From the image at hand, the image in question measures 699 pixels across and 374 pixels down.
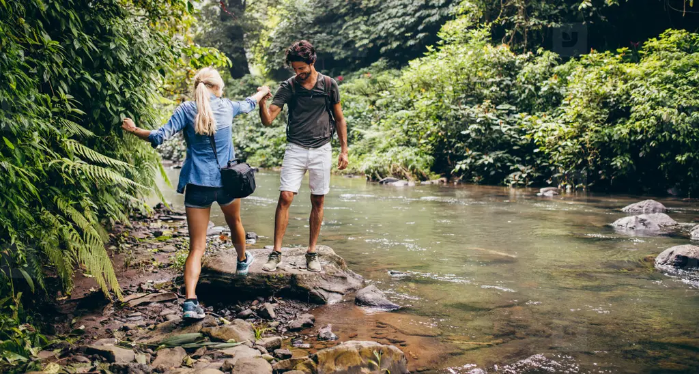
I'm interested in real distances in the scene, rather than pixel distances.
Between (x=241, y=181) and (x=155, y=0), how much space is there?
309 cm

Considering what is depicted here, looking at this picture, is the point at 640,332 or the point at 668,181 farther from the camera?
the point at 668,181

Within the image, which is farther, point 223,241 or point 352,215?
point 352,215

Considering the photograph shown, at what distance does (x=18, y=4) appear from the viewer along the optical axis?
3.47 metres

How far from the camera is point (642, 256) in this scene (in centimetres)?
595

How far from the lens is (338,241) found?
7.14m

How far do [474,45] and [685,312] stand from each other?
14.2m

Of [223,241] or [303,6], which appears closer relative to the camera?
[223,241]

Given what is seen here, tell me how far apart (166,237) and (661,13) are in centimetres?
1785

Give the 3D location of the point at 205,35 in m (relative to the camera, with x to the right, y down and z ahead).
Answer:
(-9.37, -9.81, 33.62)

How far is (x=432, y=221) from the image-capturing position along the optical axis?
348 inches

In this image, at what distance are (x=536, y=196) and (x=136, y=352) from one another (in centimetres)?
1110

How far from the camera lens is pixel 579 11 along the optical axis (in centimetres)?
1758

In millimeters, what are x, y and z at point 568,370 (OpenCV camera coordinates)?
(1252, 1053, 2965)

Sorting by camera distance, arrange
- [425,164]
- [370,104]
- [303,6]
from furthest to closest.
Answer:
[303,6] → [370,104] → [425,164]

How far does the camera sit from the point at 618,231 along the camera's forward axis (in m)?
7.61

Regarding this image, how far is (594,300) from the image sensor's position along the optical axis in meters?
4.32

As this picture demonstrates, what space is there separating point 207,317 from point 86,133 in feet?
5.86

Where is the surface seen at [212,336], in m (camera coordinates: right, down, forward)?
(-0.89, 0.97, 3.37)

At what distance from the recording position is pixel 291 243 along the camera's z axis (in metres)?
6.94

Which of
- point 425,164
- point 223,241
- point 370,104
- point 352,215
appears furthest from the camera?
point 370,104

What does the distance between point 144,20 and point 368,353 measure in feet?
16.1

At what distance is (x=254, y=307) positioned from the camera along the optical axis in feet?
13.8
